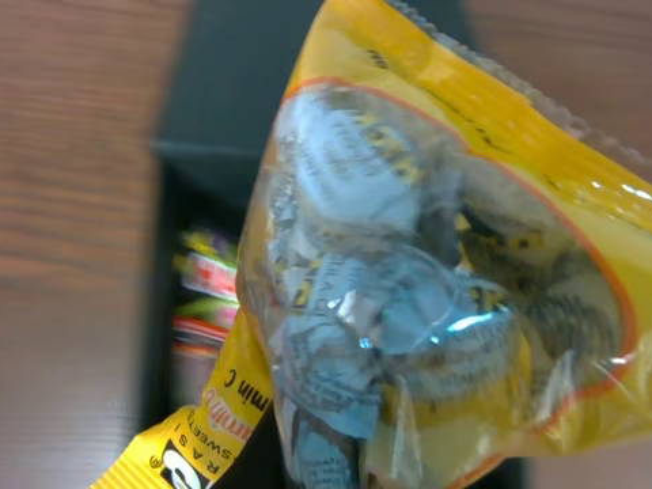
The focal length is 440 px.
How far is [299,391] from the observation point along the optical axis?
65 mm

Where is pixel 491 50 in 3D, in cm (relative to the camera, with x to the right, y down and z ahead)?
(12.7, -14.9, 33.8)

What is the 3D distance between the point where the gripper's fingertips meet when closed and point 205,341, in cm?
18.3

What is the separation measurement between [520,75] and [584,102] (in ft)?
0.182

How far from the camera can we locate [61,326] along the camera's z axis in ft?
0.895

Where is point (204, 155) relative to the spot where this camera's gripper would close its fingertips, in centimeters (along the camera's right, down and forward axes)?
(-5.9, -7.8, 12.2)

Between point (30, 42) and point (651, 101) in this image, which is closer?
point (30, 42)

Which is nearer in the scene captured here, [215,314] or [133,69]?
[215,314]

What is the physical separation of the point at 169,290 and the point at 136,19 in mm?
197

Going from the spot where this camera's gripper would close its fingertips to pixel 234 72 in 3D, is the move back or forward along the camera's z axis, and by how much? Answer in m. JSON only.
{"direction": "forward", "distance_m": 0.157}

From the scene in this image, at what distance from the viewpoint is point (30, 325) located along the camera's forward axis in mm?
271

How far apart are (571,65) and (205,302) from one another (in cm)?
32.8

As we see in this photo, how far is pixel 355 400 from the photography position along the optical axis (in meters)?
0.064

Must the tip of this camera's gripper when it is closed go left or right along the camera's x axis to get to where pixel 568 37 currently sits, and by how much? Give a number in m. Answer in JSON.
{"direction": "right", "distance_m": 0.194}

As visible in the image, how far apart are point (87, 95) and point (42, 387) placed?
7.49 inches

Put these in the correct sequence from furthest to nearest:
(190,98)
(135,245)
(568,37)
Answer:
1. (568,37)
2. (135,245)
3. (190,98)

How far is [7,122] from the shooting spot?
0.939 ft

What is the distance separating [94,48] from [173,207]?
14.8 cm

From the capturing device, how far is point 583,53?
0.347 meters

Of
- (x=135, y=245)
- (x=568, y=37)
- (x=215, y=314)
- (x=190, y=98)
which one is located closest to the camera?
(x=190, y=98)

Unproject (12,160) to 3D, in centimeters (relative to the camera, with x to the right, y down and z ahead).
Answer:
(-20.3, -5.4, 28.3)

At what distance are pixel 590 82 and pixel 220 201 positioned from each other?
300 mm

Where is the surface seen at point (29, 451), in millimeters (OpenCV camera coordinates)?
(-178, 124, 261)

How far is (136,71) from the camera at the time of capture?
0.302m

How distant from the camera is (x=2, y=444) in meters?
0.260

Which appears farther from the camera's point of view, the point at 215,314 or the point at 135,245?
the point at 135,245

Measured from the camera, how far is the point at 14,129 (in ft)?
0.939
